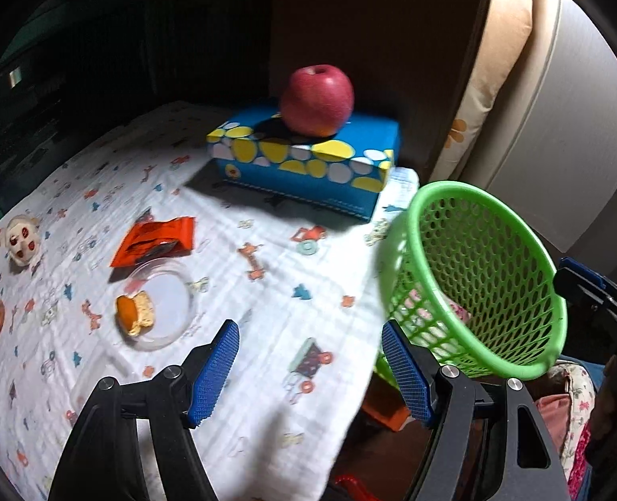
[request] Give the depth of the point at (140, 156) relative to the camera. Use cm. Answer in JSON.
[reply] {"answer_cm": 39.6}
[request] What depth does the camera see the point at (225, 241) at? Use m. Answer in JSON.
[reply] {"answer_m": 0.274}
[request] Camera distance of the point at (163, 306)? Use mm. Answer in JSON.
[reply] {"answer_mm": 219}
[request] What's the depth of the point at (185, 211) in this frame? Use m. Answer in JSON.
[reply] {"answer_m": 0.301}
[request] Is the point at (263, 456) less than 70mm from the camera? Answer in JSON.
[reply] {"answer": false}
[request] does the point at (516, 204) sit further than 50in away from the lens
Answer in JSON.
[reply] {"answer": false}
